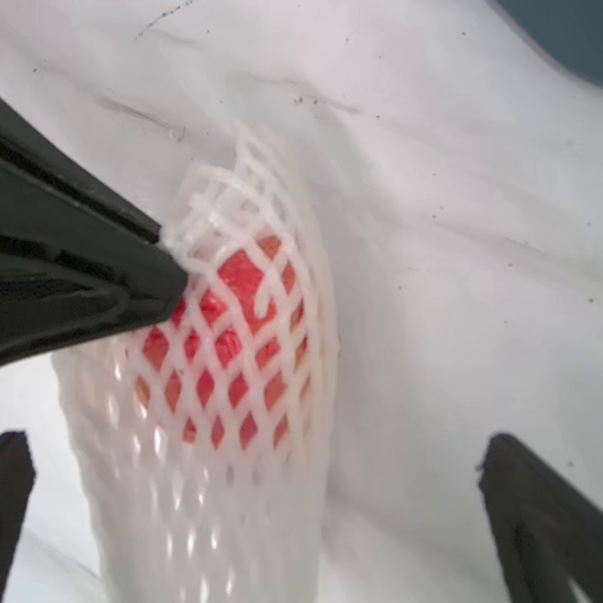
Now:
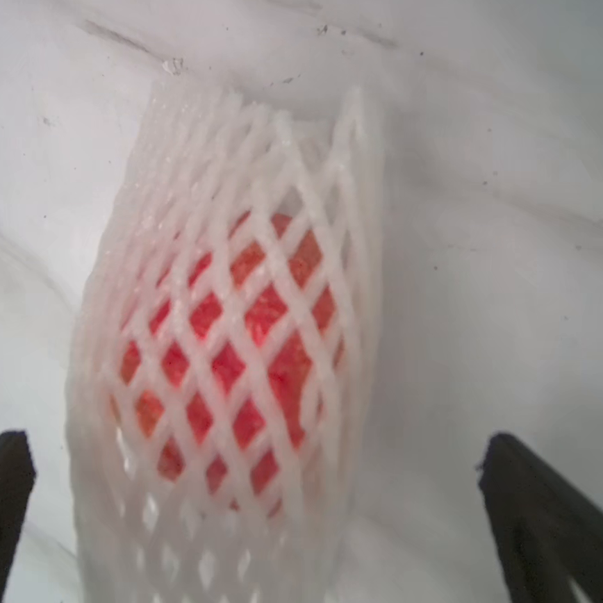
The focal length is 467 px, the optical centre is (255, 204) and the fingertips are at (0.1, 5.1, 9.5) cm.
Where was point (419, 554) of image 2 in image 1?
[408, 541]
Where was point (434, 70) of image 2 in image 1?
[388, 129]
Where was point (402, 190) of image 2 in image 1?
[371, 225]
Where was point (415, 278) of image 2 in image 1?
[384, 296]
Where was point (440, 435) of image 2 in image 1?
[415, 430]
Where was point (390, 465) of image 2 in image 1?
[376, 462]
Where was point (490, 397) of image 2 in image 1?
[451, 392]
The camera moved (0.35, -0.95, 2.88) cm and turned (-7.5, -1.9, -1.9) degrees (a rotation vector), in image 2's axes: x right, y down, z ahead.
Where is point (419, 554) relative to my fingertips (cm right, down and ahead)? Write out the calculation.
In image 1: (408, 541)
Lens distortion: small
Without the rotation = (408, 541) rotated by (7.5, 1.9, 1.9) degrees = (403, 463)
Parallax in y = 463 − 554 = -91 px
Pixels from centre = 463 − 204 = 259 px
Depth = (focal length × move down − pixels from centre × move ahead) ÷ parallax = (467 × (-0.95) − 259 × 2.88) ÷ (-91) = (-443.65 − 745.92) ÷ (-91) = -1189.57 ÷ (-91) = 13.1 cm
Right of the camera ≈ 4.6 cm
Down from the camera ≈ 9.2 cm
From the fingertips = (right, down, depth) − fingertips = (4.6, 9.2, 13.1) − (0.1, 5.1, 9.5) = (4.5, 4.1, 3.6) cm
Between the fingers? no
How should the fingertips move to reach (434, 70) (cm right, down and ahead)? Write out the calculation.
In image 1: (388, 129)
Lens distortion: small
Without the rotation = (388, 129) rotated by (7.5, 1.9, 1.9) degrees = (413, 68)
Parallax in x = 413 − 434 = -21 px
Pixels from centre = 413 − 255 = 158 px
Depth = (focal length × move right − pixels from centre × move ahead) ÷ parallax = (467 × 0.35 − 158 × 2.88) ÷ (-21) = (163.45 − 455.04) ÷ (-21) = -291.59 ÷ (-21) = 13.9 cm
Right of the camera ≈ 5.3 cm
Down from the camera ≈ -3.7 cm
From the fingertips = (right, down, depth) − fingertips = (5.3, -3.7, 13.9) − (0.1, 5.1, 9.5) = (5.2, -8.8, 4.4) cm
Between the fingers? no
